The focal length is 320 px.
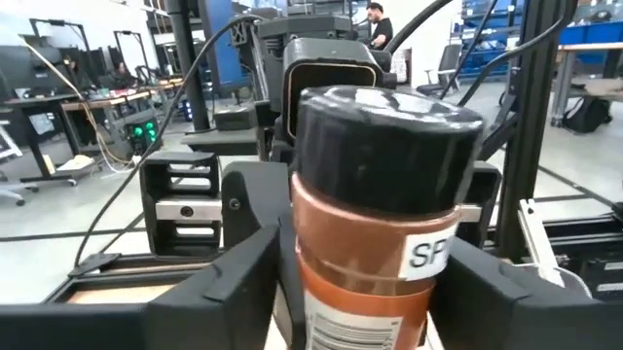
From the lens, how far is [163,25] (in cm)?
483.9

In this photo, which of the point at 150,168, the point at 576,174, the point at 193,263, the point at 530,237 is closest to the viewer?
the point at 150,168

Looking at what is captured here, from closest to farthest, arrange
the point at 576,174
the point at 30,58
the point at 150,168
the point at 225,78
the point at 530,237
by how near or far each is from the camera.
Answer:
the point at 150,168
the point at 530,237
the point at 225,78
the point at 576,174
the point at 30,58

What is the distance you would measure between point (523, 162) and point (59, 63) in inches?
186.36

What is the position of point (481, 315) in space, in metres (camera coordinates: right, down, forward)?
(0.036, 0.030, 0.067)

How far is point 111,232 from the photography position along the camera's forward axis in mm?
2445

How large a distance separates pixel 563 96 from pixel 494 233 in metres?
4.194

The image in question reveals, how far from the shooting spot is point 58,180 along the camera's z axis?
3.473 meters

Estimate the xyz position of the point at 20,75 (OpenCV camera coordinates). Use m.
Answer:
(-3.162, -1.112, 3.370)

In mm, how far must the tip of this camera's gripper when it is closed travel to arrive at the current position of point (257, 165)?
52

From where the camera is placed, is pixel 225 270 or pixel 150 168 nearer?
pixel 225 270

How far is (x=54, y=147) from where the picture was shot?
373.3 centimetres

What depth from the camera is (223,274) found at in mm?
69

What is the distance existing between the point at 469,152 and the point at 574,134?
4.655 meters

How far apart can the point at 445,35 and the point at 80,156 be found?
16.758ft

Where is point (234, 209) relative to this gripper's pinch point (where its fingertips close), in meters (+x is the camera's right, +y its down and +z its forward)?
(-0.046, -0.005, 0.033)

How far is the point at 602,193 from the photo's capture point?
233.4 cm

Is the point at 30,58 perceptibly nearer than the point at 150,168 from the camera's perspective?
No

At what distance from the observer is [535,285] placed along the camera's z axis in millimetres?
62

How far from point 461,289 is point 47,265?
2.754 m

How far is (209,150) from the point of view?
890 millimetres

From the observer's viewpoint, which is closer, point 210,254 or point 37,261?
point 210,254

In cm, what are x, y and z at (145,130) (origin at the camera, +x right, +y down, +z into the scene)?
(-221.7, -62.6, 412.3)

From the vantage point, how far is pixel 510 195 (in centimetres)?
47.1

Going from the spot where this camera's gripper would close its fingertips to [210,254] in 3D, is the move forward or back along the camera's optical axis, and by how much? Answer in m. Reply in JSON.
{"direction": "forward", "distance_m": 0.053}

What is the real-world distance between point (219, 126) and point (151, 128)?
3.844m

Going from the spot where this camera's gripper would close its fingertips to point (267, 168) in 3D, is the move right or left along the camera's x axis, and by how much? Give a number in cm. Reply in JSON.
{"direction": "left", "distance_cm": 3.1}
